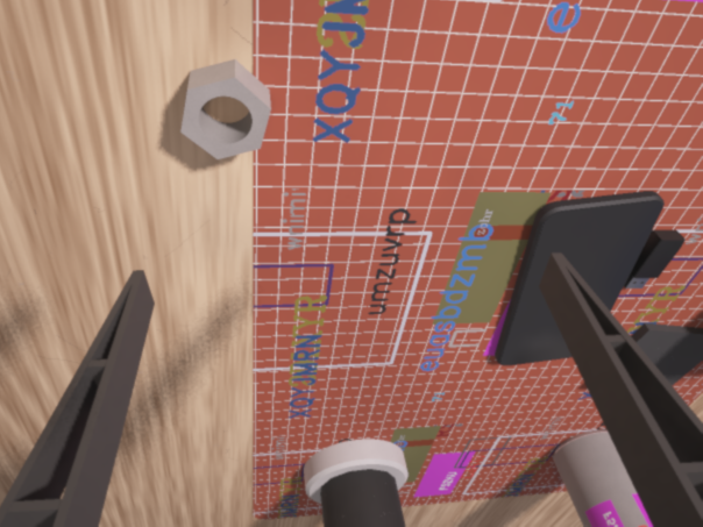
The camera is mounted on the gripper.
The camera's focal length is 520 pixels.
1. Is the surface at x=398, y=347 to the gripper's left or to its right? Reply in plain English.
To line up with the surface at x=398, y=347, the gripper must shift right.
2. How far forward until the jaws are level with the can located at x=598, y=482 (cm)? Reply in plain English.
The forward distance from the fingertips along the gripper's axis to the can located at x=598, y=482 is 9.2 centimetres.
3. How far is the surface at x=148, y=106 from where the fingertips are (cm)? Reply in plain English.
Right now, the surface at x=148, y=106 is 13.2 centimetres from the gripper tips.
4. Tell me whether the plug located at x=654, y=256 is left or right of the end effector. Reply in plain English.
To bring the tool in line with the plug located at x=654, y=256, nudge it right.
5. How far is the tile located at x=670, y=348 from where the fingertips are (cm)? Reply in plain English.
Measured at the fingertips, my distance to the tile located at x=670, y=348 is 35.9 centimetres.
